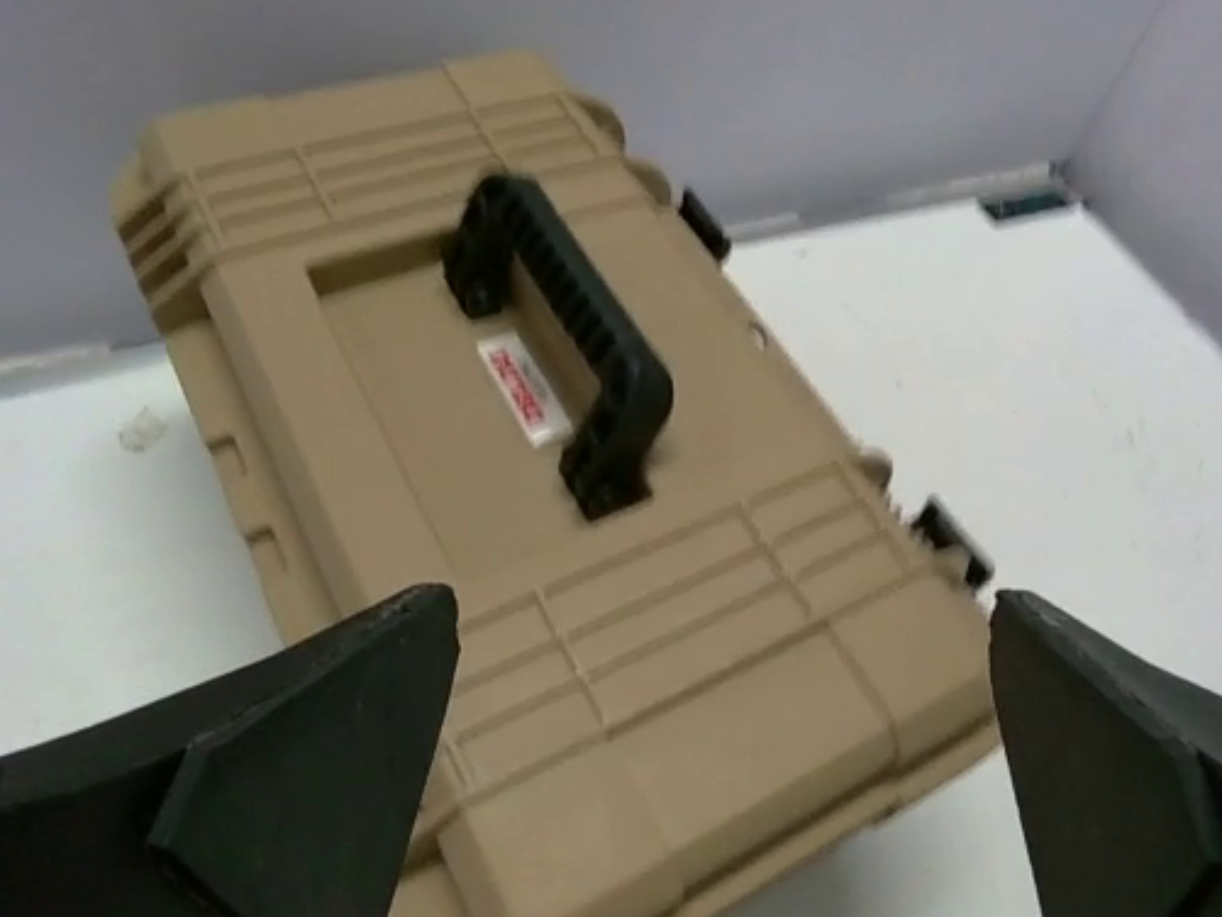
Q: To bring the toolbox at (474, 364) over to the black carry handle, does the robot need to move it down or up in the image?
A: Up
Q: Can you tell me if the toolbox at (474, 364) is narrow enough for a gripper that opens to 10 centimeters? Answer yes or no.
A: No
